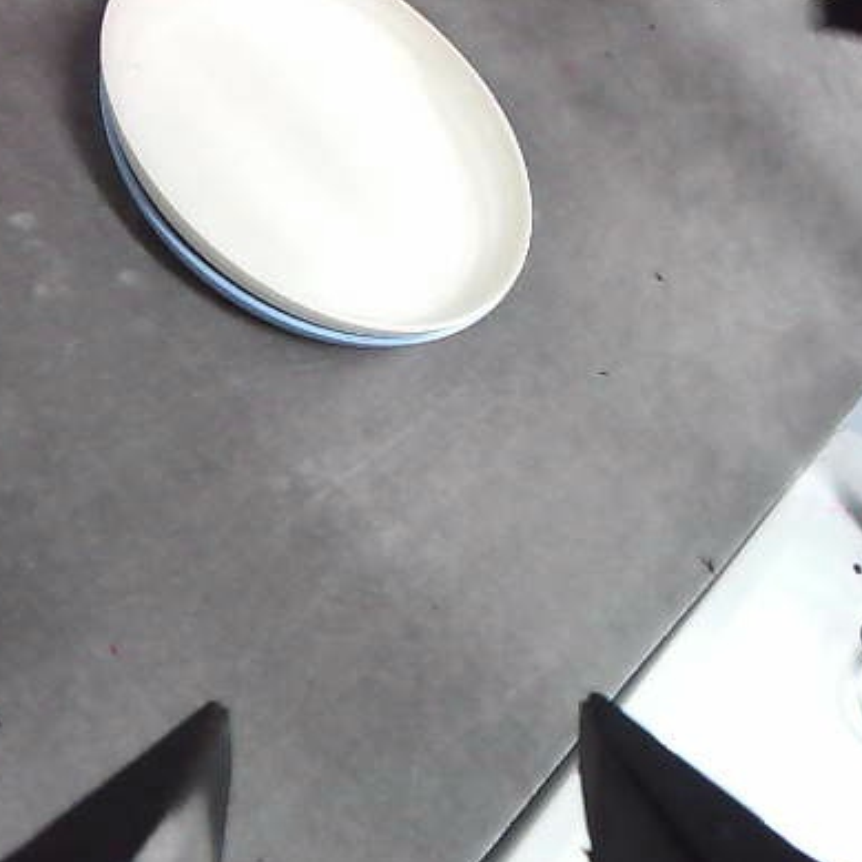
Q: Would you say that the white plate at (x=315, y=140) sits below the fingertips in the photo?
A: no
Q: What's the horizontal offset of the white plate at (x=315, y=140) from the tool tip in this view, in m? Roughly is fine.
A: left by 0.04 meters
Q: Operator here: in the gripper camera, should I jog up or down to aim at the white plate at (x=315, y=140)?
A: up
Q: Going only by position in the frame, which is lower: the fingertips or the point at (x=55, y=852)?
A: the point at (x=55, y=852)
